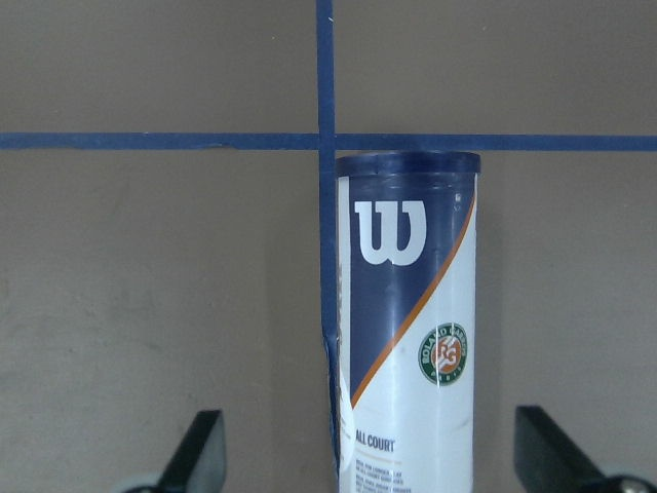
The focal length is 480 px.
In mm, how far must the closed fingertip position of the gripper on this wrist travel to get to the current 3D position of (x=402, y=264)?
85

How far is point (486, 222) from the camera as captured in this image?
0.302 metres

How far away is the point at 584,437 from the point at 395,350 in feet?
0.586

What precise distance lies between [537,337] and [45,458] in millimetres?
320

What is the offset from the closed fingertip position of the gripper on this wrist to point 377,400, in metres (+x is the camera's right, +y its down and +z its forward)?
(0.012, 0.019, 0.079)

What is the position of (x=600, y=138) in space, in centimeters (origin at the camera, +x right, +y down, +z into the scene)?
(17.1, -6.9, 30.3)

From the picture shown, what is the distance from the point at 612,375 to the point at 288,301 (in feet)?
0.718

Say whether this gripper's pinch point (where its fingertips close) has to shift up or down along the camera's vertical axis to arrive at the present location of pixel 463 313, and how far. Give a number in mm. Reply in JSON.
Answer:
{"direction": "up", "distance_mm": 25}

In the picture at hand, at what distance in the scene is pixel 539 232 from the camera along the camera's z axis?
0.305 metres

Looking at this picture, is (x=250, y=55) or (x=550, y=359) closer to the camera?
(x=250, y=55)

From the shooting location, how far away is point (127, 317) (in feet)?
0.959

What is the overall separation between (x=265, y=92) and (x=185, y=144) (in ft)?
0.188

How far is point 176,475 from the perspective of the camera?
0.365 ft

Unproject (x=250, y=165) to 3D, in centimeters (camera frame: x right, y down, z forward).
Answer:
(-4.9, -4.9, 29.1)

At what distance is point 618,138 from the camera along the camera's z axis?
0.997 ft

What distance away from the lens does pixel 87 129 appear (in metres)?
0.283

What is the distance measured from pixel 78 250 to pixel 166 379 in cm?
9.5

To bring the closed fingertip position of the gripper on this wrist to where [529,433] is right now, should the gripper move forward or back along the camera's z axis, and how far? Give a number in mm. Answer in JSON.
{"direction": "back", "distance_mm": 26}

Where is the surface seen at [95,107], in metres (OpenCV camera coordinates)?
(-0.139, -0.082, 0.282)

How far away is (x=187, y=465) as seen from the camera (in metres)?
0.114

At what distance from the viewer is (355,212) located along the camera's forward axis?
9.21 inches

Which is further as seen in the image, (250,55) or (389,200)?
(250,55)

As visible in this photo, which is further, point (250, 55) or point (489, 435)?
point (489, 435)

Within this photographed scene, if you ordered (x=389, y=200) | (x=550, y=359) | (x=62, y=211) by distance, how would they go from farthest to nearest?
(x=550, y=359)
(x=62, y=211)
(x=389, y=200)

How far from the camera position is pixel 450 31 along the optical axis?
0.958ft

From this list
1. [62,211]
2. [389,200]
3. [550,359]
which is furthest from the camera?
[550,359]

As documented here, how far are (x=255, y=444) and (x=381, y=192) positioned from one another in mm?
185
